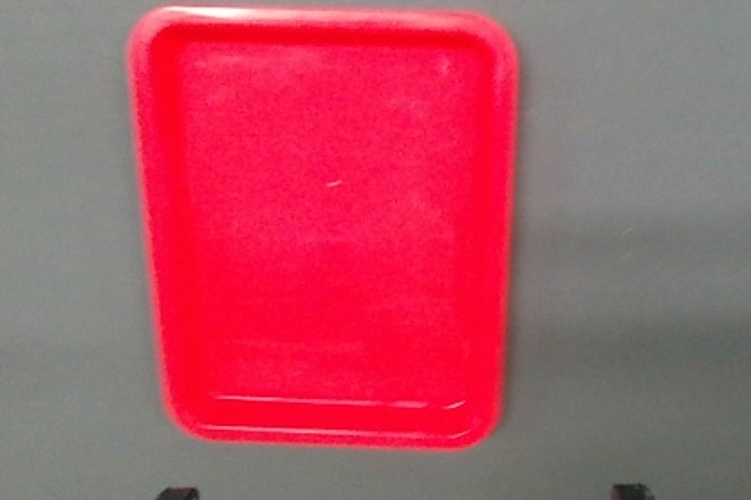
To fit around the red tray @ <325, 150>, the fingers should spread 26.9 cm.
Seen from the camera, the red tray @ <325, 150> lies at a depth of 51.8 cm.
